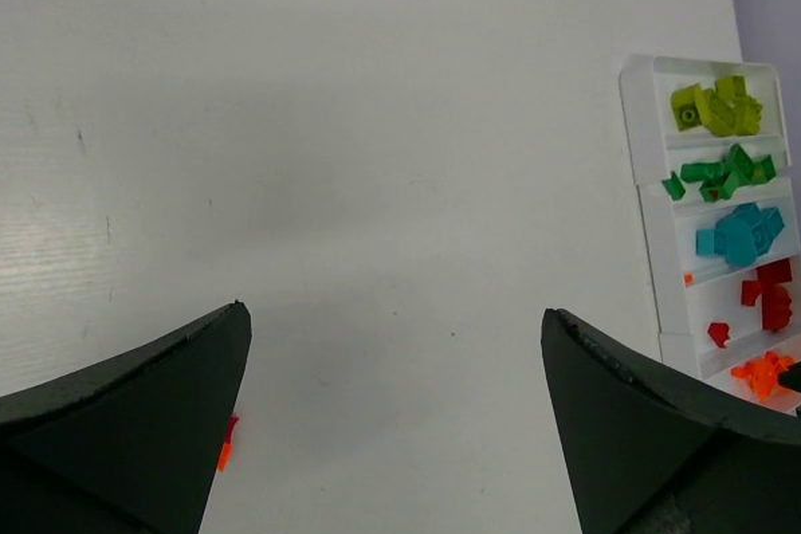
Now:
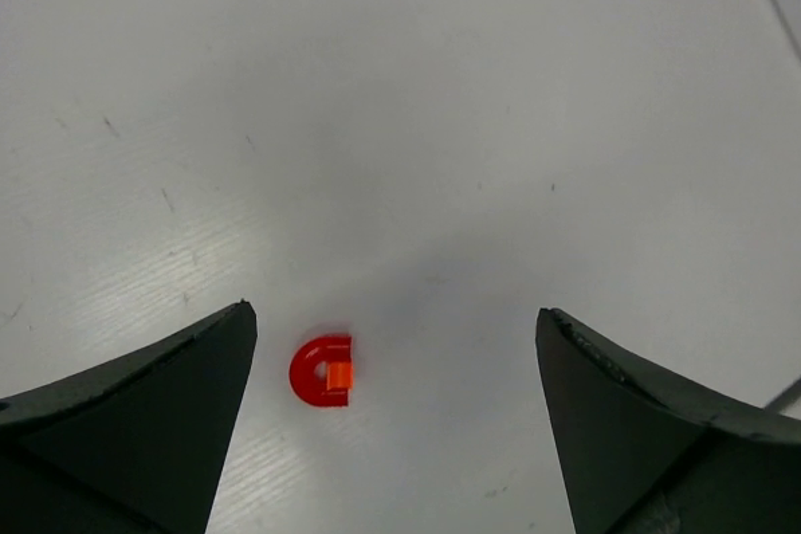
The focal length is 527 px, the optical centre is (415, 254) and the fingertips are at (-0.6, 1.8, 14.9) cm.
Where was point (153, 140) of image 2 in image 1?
[118, 169]
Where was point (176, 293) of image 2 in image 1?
[77, 322]
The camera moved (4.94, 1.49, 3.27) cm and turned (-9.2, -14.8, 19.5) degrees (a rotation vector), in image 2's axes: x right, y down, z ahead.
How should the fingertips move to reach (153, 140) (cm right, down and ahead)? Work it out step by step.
In image 1: (118, 169)
Lens distortion: small
Corrected for the turn = (118, 169) rotated by (9.2, 14.8, -19.5) degrees = (248, 170)
Parallax in x = 248 − 153 = 95 px
Pixels from centre = 248 − 415 = -167 px
Depth = (focal length × move right − pixels from centre × move ahead) / parallax = (527 × 4.94 − (-167) × 3.27) / 95 = (2603.38 − (-546.09)) / 95 = 3149.47 / 95 = 33.2 cm
Right of the camera ≈ -16.7 cm
Down from the camera ≈ -7.3 cm
From the fingertips = (right, down, depth) − fingertips = (-16.7, -7.3, 33.2) − (-0.6, 1.8, 14.9) = (-16.1, -9.1, 18.3) cm
Between the fingers? no
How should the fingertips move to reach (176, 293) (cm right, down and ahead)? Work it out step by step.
In image 1: (77, 322)
Lens distortion: small
Corrected for the turn = (77, 322) rotated by (9.2, 14.8, -19.5) degrees = (270, 309)
Parallax in x = 270 − 176 = 94 px
Pixels from centre = 270 − 415 = -145 px
Depth = (focal length × move right − pixels from centre × move ahead) / parallax = (527 × 4.94 − (-145) × 3.27) / 94 = (2603.38 − (-474.15)) / 94 = 3077.53 / 94 = 32.7 cm
Right of the camera ≈ -15.0 cm
Down from the camera ≈ 2.4 cm
From the fingertips = (right, down, depth) − fingertips = (-15.0, 2.4, 32.7) − (-0.6, 1.8, 14.9) = (-14.4, 0.6, 17.8) cm
Between the fingers? no
